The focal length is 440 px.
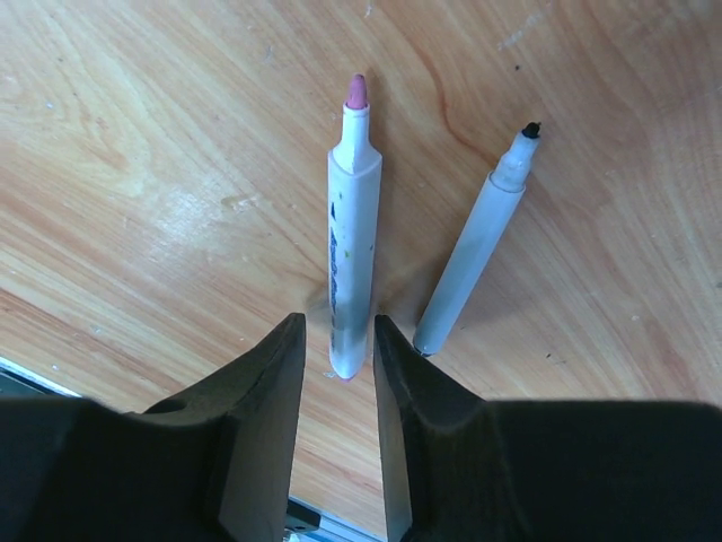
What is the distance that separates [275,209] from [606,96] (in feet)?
0.274

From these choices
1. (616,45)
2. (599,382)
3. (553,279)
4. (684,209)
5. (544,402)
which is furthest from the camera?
(599,382)

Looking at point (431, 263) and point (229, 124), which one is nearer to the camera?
point (229, 124)

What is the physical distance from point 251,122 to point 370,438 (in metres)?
0.173

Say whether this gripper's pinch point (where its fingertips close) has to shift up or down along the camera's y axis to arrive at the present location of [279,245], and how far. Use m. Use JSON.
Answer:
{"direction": "up", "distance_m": 0.026}

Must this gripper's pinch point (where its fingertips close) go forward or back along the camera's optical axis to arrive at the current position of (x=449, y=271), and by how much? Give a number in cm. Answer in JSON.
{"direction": "back", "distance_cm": 2.7}

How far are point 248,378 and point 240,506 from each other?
2.6cm

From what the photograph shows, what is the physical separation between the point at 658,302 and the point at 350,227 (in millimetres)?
93

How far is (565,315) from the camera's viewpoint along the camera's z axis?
0.448 feet

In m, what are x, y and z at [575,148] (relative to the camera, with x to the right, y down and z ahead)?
(0.049, -0.027, 0.097)

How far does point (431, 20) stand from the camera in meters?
0.083

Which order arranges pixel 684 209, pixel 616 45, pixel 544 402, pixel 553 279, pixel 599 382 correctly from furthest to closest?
pixel 599 382, pixel 553 279, pixel 684 209, pixel 616 45, pixel 544 402

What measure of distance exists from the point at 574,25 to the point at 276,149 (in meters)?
0.069

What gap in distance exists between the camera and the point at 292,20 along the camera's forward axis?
87 millimetres

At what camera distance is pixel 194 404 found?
7.5 centimetres

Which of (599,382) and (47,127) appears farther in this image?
(599,382)

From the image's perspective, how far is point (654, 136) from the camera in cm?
9.2

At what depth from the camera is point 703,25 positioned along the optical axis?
0.077m

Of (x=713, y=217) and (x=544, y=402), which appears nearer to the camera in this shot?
(x=544, y=402)

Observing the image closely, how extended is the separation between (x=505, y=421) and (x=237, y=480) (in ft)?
0.152

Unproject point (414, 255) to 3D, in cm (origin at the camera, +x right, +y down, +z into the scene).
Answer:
(1.6, -0.4, 12.8)

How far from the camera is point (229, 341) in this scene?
177mm

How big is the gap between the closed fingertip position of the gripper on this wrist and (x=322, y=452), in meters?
0.130

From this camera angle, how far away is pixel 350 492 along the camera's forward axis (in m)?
0.289

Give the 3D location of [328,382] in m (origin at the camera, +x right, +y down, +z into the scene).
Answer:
(-0.012, 0.049, 0.188)

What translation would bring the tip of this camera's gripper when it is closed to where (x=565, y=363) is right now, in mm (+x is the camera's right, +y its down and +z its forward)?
(80, 14, 5)

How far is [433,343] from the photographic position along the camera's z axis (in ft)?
0.465
